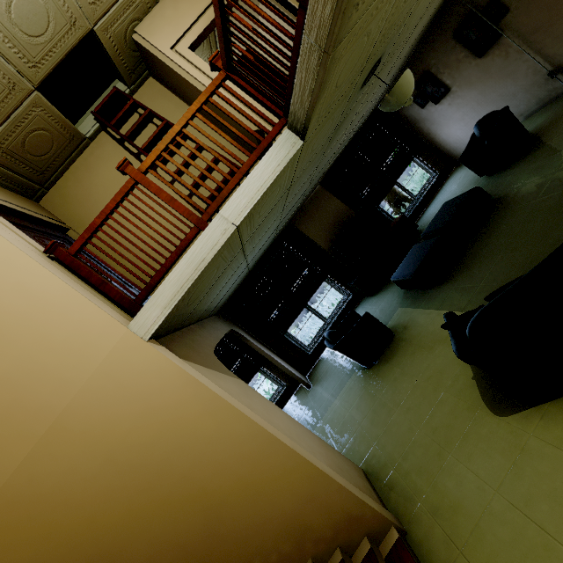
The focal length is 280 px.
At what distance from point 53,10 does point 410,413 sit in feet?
19.4

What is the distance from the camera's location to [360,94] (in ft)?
12.0

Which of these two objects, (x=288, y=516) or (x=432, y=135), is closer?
(x=288, y=516)

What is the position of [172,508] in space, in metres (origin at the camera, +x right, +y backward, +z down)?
(-0.89, -2.30, 1.85)

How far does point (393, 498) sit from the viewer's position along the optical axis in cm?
280

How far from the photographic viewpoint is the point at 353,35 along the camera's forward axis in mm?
1789

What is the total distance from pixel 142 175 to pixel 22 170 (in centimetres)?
245

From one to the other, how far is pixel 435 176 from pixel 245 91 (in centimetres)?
707

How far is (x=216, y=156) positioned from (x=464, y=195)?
4.62 m

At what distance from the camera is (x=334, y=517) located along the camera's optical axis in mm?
2408

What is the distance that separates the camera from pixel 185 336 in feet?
11.1

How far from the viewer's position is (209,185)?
179 inches

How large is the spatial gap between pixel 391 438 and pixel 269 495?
5.62ft

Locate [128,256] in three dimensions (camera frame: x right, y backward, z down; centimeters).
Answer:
(-237, -437, -39)

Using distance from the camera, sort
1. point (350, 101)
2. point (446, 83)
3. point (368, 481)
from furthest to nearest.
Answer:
point (446, 83), point (350, 101), point (368, 481)

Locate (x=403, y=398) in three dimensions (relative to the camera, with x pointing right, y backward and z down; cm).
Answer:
(157, -363, 150)

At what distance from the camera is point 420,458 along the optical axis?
9.30 feet

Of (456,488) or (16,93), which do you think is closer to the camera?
(456,488)

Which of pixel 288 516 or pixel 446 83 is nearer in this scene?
pixel 288 516

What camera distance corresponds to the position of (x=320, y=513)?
240 cm

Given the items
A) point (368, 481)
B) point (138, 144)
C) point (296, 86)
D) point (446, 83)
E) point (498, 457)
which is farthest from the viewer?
point (446, 83)

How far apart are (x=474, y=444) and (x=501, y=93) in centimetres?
700

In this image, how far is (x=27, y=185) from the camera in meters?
3.96
